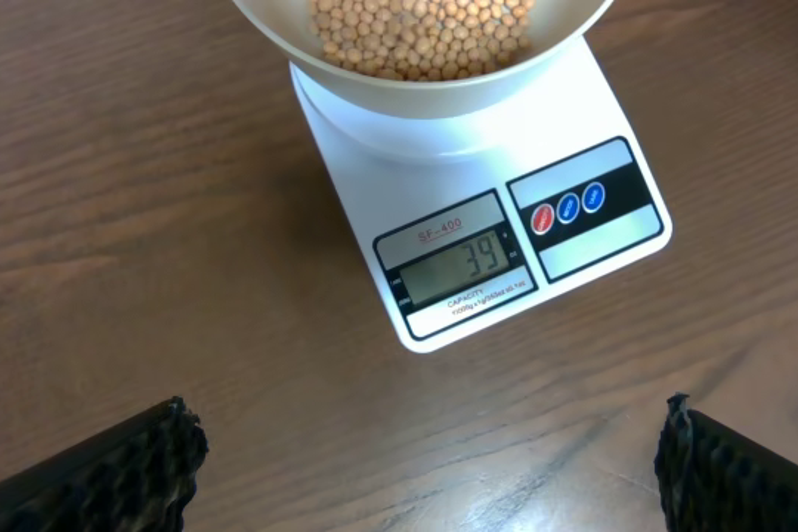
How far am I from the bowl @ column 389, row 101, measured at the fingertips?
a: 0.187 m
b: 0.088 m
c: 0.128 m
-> c
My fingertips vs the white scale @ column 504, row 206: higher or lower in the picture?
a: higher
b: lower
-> b
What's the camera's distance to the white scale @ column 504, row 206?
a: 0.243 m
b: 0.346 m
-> a
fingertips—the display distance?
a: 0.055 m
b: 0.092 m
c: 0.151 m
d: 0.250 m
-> c
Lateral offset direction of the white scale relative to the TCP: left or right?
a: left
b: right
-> b
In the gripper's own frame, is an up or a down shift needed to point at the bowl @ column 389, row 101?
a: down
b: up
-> b
